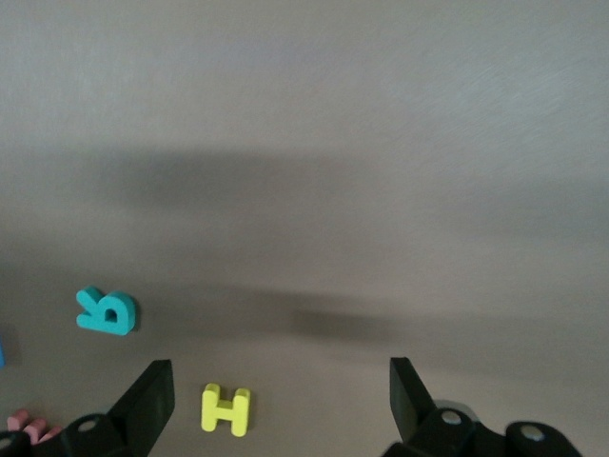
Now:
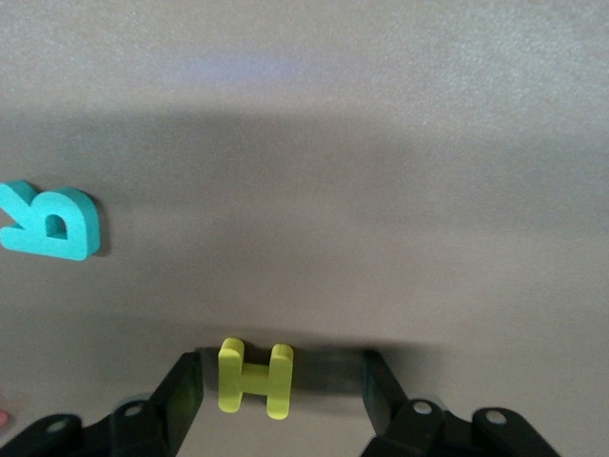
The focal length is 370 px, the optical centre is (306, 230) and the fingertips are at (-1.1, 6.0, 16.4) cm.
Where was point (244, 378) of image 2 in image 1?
[217, 409]
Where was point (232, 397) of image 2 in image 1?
[210, 421]
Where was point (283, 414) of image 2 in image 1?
[242, 433]
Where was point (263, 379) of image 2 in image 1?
[229, 410]
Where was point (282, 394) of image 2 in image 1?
[241, 420]
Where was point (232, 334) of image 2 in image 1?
[213, 380]
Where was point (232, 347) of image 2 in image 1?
[211, 389]
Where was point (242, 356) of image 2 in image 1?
[218, 395]
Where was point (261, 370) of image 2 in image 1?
[229, 404]
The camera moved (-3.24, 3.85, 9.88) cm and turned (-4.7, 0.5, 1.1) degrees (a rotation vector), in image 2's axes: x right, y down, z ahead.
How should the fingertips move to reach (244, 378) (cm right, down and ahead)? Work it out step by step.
Same point in image 1: (217, 409)
Lens distortion: small, but the point shifts too little to triangulate reliably
Depth ≈ 14.4 cm
Right of the camera = (x - centre x) · depth / focal length = (244 - 306) · 14.4 / 370 = -2.4 cm
Down from the camera = (y - centre y) · depth / focal length = (378 - 230) · 14.4 / 370 = 5.8 cm
Offset = (right, down, depth) - fingertips = (-2.4, 5.8, 14.4) - (-1.1, 6.0, 16.4) = (-1.3, -0.2, -2.0) cm
If I closed now, would that point be between the fingertips? yes
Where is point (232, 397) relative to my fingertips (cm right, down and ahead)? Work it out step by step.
Same point in image 1: (210, 421)
Lens distortion: small, but the point shifts too little to triangulate reliably
Depth ≈ 14.6 cm
Right of the camera = (x - centre x) · depth / focal length = (232 - 306) · 14.6 / 370 = -2.9 cm
Down from the camera = (y - centre y) · depth / focal length = (397 - 230) · 14.6 / 370 = 6.6 cm
Offset = (right, down, depth) - fingertips = (-2.9, 6.6, 14.6) - (-1.1, 6.0, 16.4) = (-1.8, 0.6, -1.8) cm
If I closed now, would that point be between the fingertips? yes
